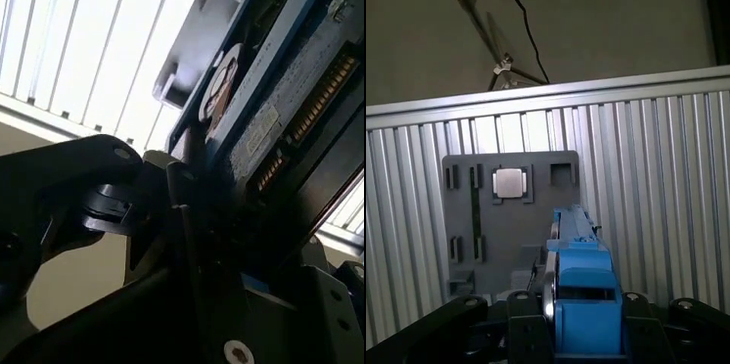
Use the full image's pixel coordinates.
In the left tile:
Input: Give the depth of pixel column 149, row 18 relative to the camera. (Unit: millimetres)
Output: Seen from the camera, pixel column 149, row 18 lies at a depth of 407 millimetres.
Input: Estimate the distance from the camera to the disk near column 293, row 100. (Unit: millimetres)
Output: The depth of the disk near column 293, row 100 is 101 millimetres.
Input: I need to know which is nearer the camera, pixel column 75, row 25 or pixel column 252, row 68.
Output: In this photo, of pixel column 75, row 25 and pixel column 252, row 68, the one closer to the camera is pixel column 252, row 68.
Input: Tell me which of pixel column 121, row 180 and pixel column 216, row 4 is more distant from the lens.
Output: Of pixel column 121, row 180 and pixel column 216, row 4, the one farther from the camera is pixel column 216, row 4.
